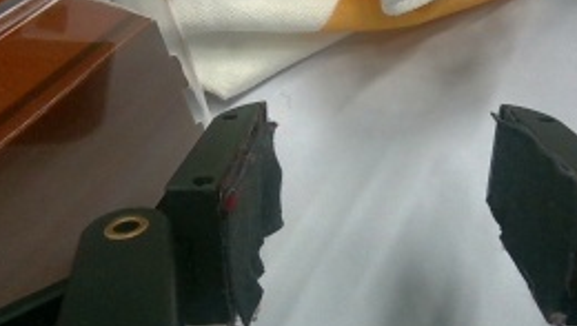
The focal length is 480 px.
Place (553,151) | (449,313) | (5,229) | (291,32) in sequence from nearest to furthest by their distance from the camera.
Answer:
(553,151)
(5,229)
(449,313)
(291,32)

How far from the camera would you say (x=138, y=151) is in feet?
0.39

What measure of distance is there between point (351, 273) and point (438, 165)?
4.4 cm

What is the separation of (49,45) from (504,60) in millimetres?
144

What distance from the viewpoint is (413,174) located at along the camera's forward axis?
5.61 inches

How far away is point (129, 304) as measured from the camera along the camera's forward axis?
5.9 centimetres

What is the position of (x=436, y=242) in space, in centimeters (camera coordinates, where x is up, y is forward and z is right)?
(-2.2, 12.9, 4.0)

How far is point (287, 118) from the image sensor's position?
161 mm

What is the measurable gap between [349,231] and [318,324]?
26mm

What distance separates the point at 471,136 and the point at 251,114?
0.08 meters

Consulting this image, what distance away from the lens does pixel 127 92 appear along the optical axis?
0.354ft

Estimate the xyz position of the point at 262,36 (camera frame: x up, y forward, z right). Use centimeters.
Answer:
(4.3, 16.2, -0.8)

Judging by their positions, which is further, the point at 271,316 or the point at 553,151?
the point at 271,316

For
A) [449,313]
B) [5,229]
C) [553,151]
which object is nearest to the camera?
[553,151]

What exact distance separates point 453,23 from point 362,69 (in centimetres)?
4.5

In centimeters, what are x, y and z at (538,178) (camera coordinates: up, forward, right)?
(-0.3, 7.6, 4.1)

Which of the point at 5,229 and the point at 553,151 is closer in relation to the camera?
the point at 553,151

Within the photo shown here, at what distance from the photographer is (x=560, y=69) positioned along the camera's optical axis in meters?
0.16

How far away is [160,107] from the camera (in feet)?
0.39

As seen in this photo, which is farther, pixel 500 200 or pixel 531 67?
pixel 531 67

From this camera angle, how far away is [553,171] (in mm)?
71

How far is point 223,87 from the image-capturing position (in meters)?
0.16
